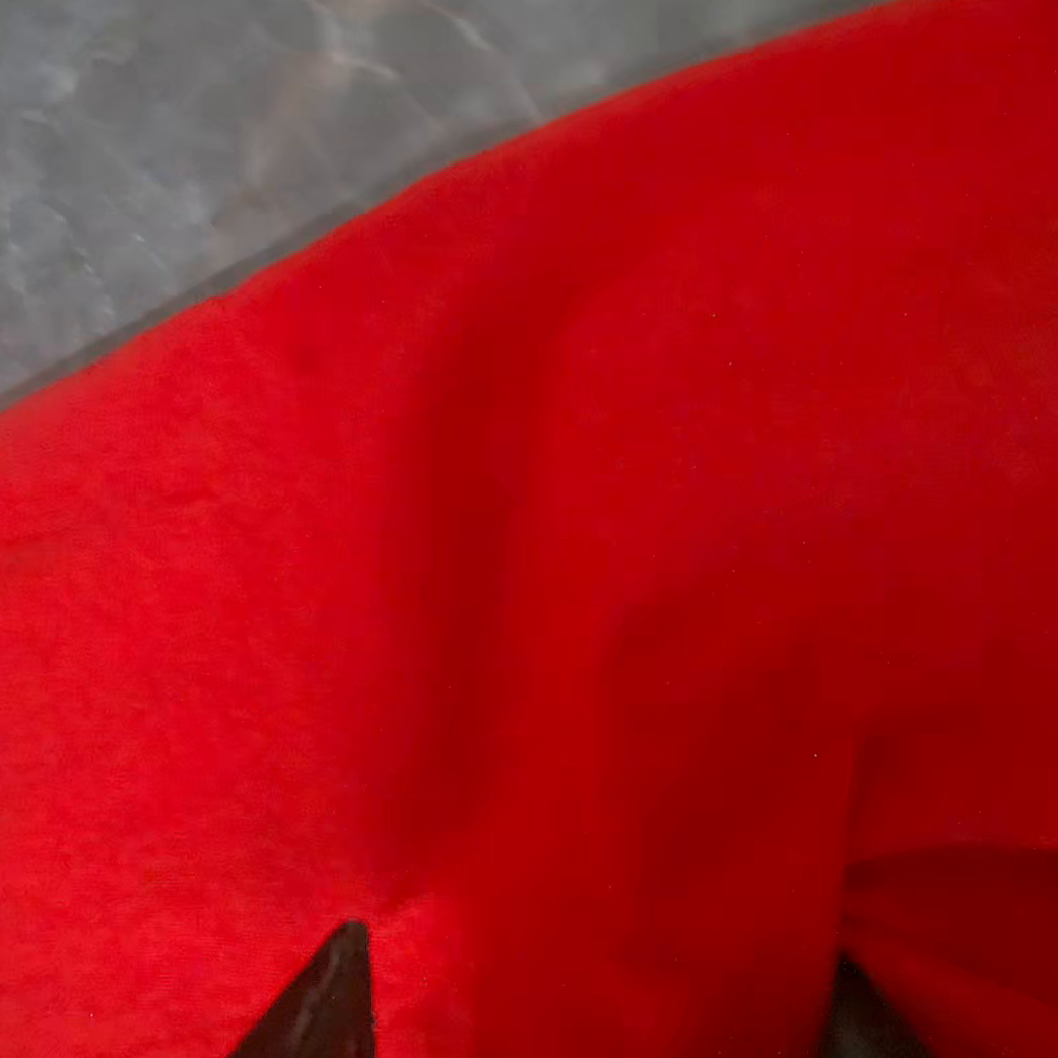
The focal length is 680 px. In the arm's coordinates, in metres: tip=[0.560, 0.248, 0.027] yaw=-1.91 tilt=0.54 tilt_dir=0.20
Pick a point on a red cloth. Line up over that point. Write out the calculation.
Red cloth: pixel (884, 515)
Where the gripper would land: (582, 946)
Error right in the image ≈ 0.039 m
Error up in the image ≈ 0.056 m
Image right, in the arm's axes = (cos(yaw), sin(yaw)) = (cos(-1.91), sin(-1.91)) = (-0.333, -0.943)
Image up, in the arm's axes = (-sin(yaw), cos(yaw)) = (0.943, -0.333)
Move = error right × image right + error up × image up = 0.039 × (-0.333, -0.943) + 0.056 × (0.943, -0.333) = (0.040, -0.055) m
Target = tip + move = (0.560, 0.248) + (0.040, -0.055) = (0.600, 0.193) m
Distance to move = √(0.040² + (-0.055)²) = 0.068 m
Lined up already (within 0.02 m)? 0.068 ≥ 0.02, so no
